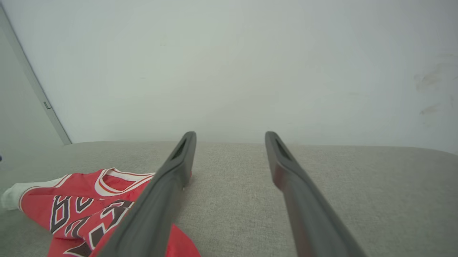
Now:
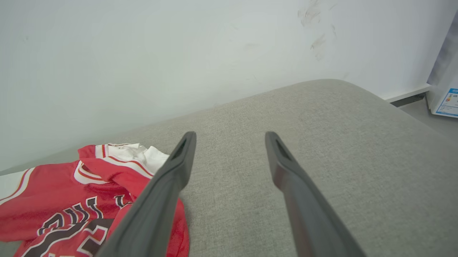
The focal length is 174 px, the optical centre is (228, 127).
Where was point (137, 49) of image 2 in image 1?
[247, 76]
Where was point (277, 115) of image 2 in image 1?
[393, 175]
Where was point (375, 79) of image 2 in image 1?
out of view
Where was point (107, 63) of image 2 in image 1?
[218, 81]
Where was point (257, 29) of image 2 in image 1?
[366, 82]
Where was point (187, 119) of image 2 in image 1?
hidden
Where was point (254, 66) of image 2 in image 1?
[351, 116]
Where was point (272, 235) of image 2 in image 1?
out of view
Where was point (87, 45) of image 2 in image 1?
[209, 63]
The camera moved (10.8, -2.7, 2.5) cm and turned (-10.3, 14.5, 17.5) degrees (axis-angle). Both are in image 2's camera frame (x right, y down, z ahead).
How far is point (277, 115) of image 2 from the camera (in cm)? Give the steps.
Match in image 1: (393, 175)
Lens distortion: too large to triangulate
Depth by eye ≈ 31.5 cm
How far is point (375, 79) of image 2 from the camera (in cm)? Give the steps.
Match in image 1: out of view, so can't triangulate
Depth by eye ≈ 62.8 cm
